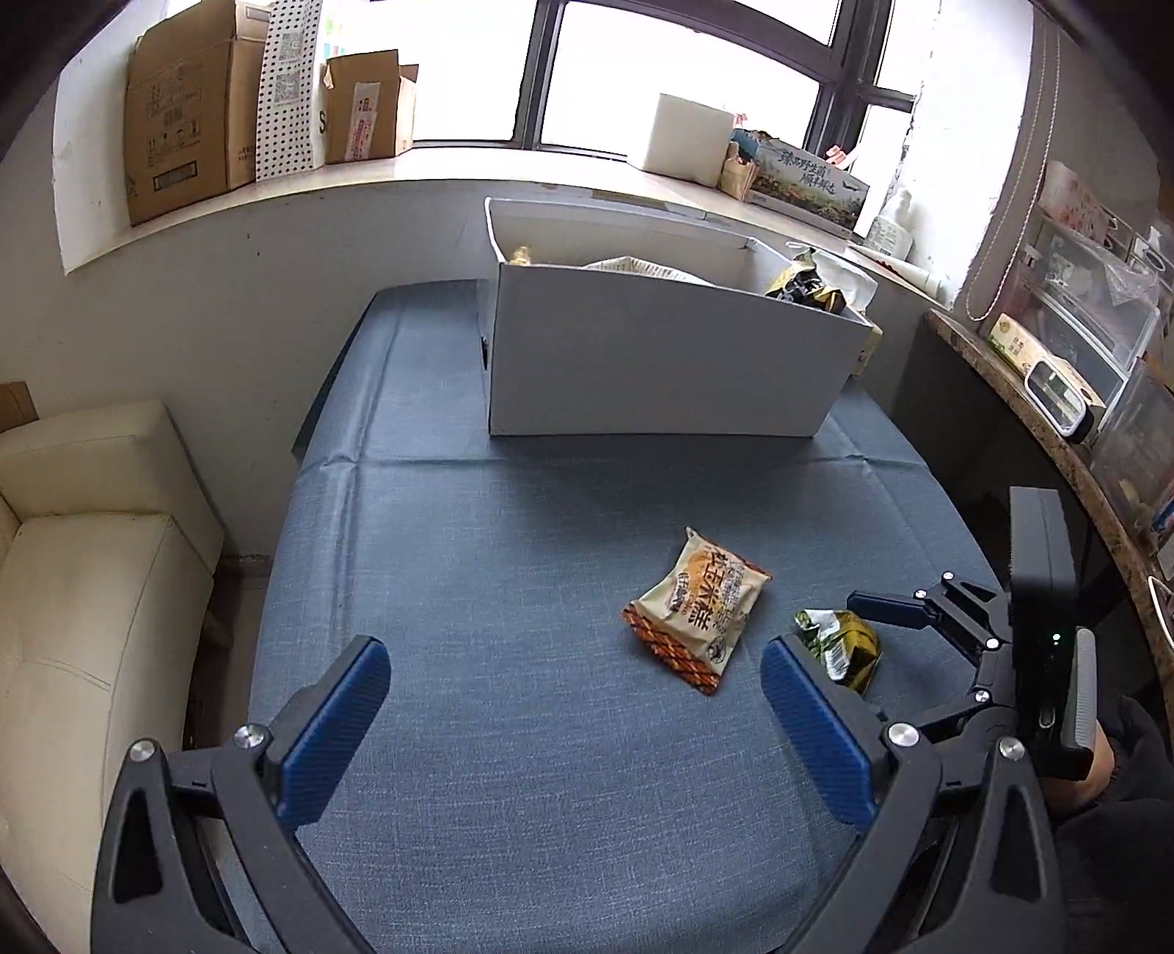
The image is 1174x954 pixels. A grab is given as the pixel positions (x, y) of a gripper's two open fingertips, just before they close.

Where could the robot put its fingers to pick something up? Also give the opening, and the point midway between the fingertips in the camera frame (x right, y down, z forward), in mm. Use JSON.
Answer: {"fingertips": [[641, 569], [756, 641]], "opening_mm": 73, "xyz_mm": [63, 51, 227]}

